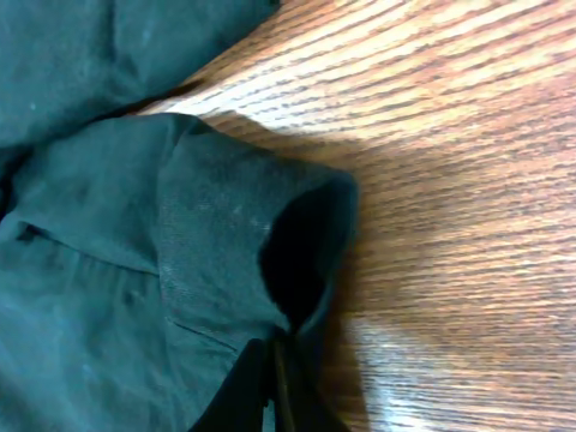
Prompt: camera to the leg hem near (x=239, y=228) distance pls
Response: 4.1 in

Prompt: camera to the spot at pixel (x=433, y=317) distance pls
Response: 3.9 in

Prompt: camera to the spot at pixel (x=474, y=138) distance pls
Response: 3.6 in

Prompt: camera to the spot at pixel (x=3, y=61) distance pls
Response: 5.6 in

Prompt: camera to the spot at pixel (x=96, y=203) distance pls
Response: 5.4 in

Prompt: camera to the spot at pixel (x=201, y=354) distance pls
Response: 4.9 in

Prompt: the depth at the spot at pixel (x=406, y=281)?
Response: 4.0 in

